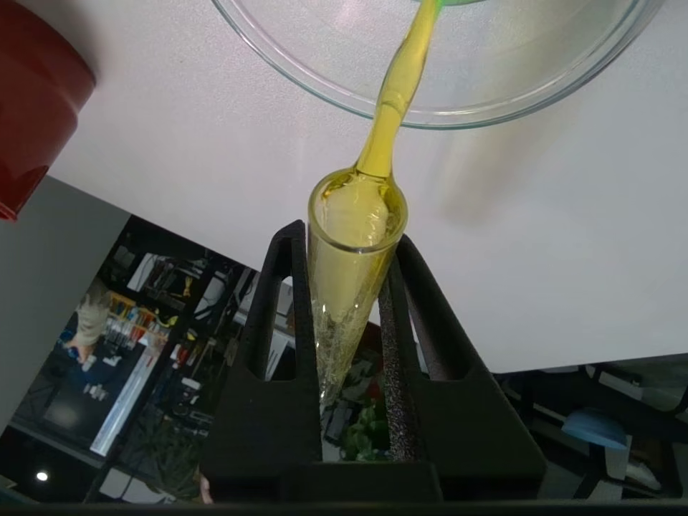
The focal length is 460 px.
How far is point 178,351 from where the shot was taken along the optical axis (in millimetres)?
2222

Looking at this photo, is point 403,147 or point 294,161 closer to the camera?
point 403,147

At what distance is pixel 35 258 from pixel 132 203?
12.71 inches

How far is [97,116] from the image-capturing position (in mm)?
299

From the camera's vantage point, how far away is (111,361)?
3.715 meters

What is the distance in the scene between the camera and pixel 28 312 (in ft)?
2.291

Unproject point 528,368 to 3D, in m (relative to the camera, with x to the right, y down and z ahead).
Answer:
(0.160, 0.096, 0.418)

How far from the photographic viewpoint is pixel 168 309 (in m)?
2.036

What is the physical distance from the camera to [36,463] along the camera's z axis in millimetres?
3778

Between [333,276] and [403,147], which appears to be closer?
[333,276]

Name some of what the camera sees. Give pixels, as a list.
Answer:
- beaker (343,107)
- yellow stream (400,86)
- tube (355,287)

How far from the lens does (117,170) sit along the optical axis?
15.22 inches

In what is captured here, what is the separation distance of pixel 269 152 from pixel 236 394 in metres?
0.192

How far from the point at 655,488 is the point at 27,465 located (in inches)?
176.95

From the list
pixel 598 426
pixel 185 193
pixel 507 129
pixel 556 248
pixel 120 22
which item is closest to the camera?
pixel 507 129

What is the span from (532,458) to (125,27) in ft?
0.738

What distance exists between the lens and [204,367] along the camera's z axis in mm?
2754

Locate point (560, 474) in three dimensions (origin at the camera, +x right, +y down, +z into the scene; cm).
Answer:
(92.4, 93.4, 207.4)
